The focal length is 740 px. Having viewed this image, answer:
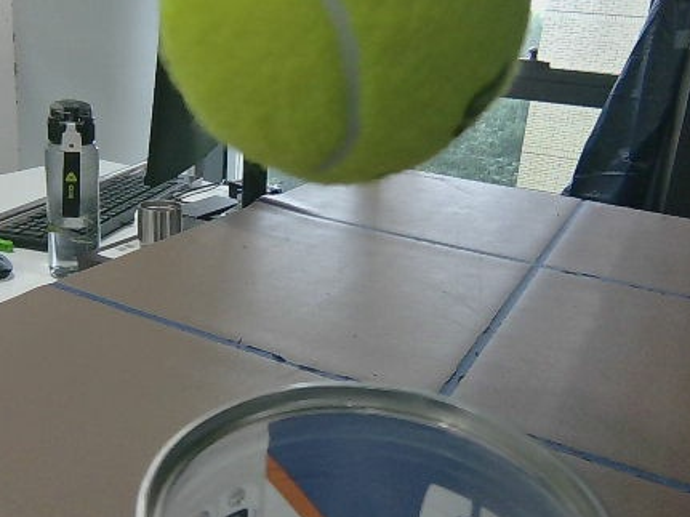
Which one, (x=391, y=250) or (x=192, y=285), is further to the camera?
(x=391, y=250)

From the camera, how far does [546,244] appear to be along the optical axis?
41.02 inches

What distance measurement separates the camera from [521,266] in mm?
932

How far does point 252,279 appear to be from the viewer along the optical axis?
801 mm

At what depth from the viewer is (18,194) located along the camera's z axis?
141.1 centimetres

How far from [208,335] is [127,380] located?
10.7cm

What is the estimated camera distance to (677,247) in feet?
3.55

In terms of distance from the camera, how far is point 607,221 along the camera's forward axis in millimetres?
1186

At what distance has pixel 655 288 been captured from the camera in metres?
0.90

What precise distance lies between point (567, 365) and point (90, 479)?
42.0cm

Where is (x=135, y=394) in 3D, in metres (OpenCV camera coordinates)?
(-0.157, 0.102, 0.550)

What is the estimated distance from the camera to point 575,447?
54.6cm

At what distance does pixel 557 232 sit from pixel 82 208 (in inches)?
26.64

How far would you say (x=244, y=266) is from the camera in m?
0.84

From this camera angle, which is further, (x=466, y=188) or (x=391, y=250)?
(x=466, y=188)

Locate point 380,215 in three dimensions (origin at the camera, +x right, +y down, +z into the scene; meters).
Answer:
(0.051, -0.064, 1.101)

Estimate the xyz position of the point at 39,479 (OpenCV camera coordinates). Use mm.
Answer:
(-185, 134, 442)

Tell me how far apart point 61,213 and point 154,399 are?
1.781 ft

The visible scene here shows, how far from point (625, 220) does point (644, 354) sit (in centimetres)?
54.0

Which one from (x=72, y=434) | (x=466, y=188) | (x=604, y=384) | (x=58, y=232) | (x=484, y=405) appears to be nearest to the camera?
(x=72, y=434)

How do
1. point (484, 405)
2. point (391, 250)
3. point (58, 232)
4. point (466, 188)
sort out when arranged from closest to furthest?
point (484, 405) < point (391, 250) < point (58, 232) < point (466, 188)

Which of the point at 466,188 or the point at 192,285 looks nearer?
the point at 192,285

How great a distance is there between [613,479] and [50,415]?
15.19 inches
